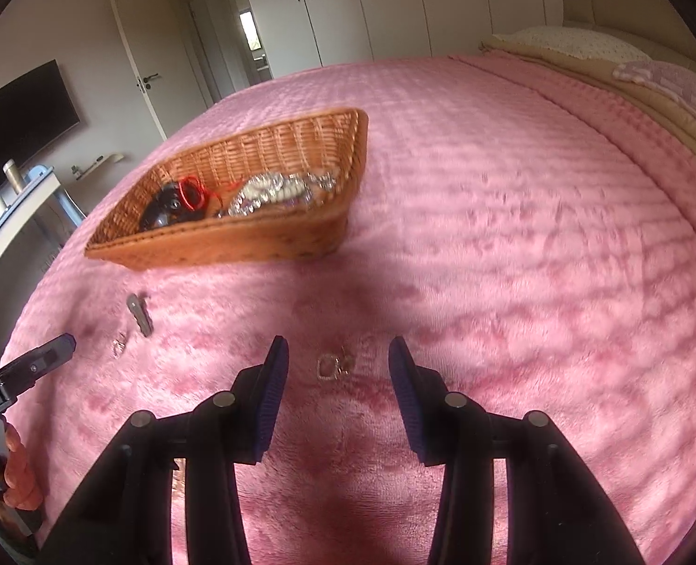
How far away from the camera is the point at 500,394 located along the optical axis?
12.2 centimetres

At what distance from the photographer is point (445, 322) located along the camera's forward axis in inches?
6.18

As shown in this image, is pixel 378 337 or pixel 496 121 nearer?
pixel 378 337

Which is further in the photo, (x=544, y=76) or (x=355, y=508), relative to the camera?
(x=544, y=76)

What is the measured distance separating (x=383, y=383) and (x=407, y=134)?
1.045ft

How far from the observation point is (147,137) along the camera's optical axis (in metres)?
1.601

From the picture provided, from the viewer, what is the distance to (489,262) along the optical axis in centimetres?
17.9

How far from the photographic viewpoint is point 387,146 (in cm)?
31.6

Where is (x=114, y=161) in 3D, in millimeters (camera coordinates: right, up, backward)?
(-1596, 825, -1351)

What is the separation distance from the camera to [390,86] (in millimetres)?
561

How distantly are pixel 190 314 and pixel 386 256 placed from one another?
0.153 m

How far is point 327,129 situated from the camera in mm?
275

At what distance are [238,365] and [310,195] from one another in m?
0.149

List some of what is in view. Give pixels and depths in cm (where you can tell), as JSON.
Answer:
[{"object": "basket", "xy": [229, 239]}, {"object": "pillow", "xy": [570, 36]}, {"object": "hair clip", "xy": [138, 318], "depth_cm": 19.9}, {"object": "gold trinket", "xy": [118, 346], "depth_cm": 18.6}]

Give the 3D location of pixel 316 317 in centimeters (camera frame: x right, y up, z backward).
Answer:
(-1.9, -2.1, -17.6)

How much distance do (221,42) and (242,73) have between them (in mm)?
599

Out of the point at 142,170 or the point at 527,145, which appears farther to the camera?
the point at 142,170

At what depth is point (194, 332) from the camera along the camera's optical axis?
183 mm
